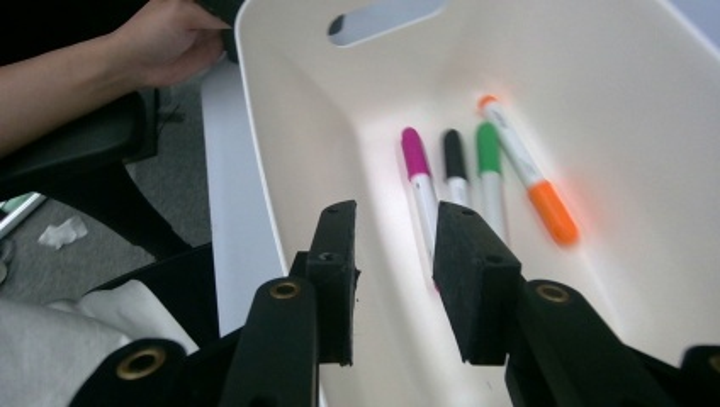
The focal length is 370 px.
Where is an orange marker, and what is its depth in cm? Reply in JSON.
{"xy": [544, 197], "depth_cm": 25.3}
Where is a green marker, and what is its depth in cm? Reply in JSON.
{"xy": [486, 136], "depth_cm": 27.8}
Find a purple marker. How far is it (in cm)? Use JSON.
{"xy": [413, 151], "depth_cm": 28.4}
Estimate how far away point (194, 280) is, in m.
0.411
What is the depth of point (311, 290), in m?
0.071
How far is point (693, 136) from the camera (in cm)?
16.2
